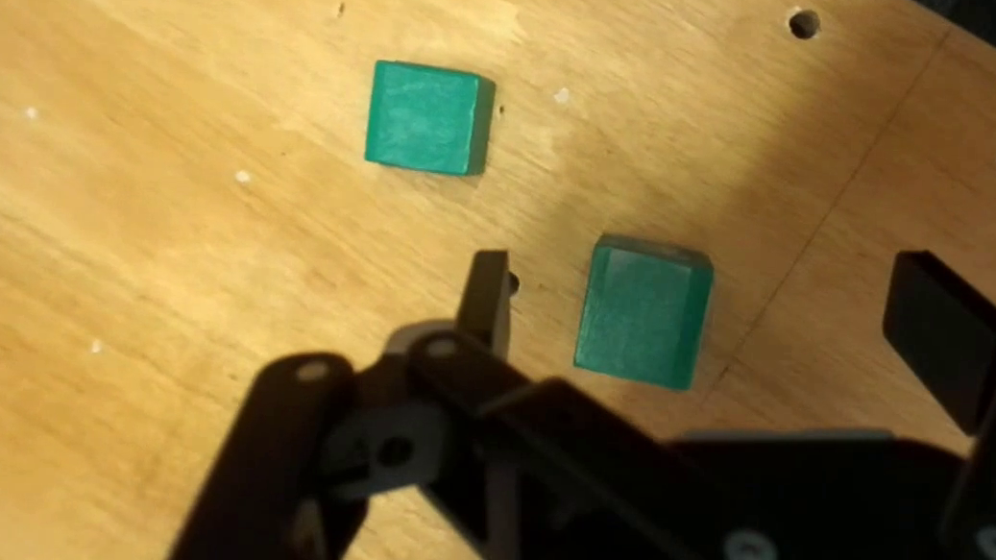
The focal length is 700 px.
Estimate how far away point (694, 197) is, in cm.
23.9
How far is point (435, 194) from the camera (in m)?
0.248
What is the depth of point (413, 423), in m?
0.111
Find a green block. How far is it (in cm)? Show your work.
Position in the image: (643, 312)
Endpoints: (584, 300), (704, 324)
Apparent size = √((704 - 584)² + (324 - 300)²) = 122 px
Actual size ≈ 3.7 cm
Depth = focal length × actual size / apparent size = 700 × 3.7 / 122 = 21.2 cm
